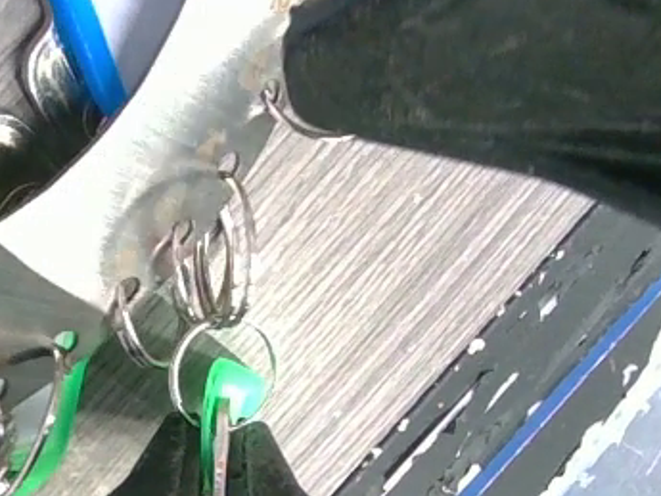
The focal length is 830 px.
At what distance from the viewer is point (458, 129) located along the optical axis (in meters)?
0.08

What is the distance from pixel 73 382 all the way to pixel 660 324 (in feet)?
0.70

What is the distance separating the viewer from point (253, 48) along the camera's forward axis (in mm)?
116

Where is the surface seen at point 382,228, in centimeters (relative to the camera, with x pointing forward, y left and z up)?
(16.4, -0.9, 0.3)

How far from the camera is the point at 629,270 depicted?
24.9 centimetres

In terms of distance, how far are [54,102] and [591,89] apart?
0.215 feet

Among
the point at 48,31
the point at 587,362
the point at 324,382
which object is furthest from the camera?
the point at 587,362

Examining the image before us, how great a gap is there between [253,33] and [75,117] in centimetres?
2.7

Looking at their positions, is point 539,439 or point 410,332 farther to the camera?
point 539,439

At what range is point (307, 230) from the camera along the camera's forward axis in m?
0.15

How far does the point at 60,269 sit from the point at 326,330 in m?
0.07

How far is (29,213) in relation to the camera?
10.3cm

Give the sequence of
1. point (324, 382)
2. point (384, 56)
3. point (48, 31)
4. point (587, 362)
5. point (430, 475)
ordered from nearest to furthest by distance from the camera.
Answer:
point (384, 56)
point (48, 31)
point (324, 382)
point (430, 475)
point (587, 362)

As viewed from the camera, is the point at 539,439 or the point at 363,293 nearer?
the point at 363,293

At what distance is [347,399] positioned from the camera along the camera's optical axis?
0.19m

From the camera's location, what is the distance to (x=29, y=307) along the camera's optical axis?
11.0 cm

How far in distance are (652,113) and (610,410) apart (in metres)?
0.24

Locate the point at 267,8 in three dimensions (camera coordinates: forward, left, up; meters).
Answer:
(0.114, 0.009, 0.032)

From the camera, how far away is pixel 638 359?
0.29m

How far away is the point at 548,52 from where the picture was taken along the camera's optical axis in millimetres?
68

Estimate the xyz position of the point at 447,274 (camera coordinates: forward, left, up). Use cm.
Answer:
(18.8, -2.5, -0.6)

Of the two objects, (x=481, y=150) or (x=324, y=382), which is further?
(x=324, y=382)

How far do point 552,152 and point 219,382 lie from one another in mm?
82
